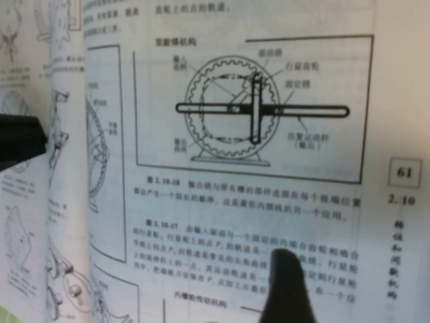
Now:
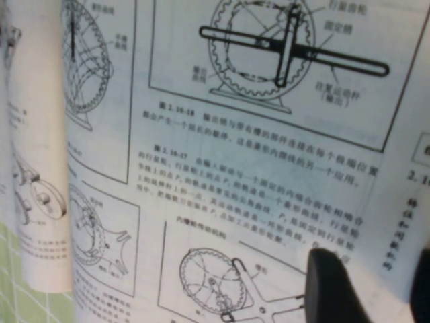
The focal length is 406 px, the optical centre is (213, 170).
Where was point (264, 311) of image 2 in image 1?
out of view
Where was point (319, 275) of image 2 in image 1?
on the gripper
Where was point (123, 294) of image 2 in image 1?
out of view
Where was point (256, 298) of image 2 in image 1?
out of view
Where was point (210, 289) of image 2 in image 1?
out of view
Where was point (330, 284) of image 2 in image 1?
on the gripper
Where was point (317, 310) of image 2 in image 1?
on the gripper
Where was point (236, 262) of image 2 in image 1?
out of view
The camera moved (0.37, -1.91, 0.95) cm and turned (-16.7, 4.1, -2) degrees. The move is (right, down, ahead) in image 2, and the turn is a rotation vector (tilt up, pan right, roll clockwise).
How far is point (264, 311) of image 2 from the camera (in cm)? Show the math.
In image 1: out of view, so can't triangulate
Depth: about 16.3 cm
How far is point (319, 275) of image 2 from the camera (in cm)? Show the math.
In image 1: it moves with the camera, so can't triangulate
Depth: about 9.8 cm
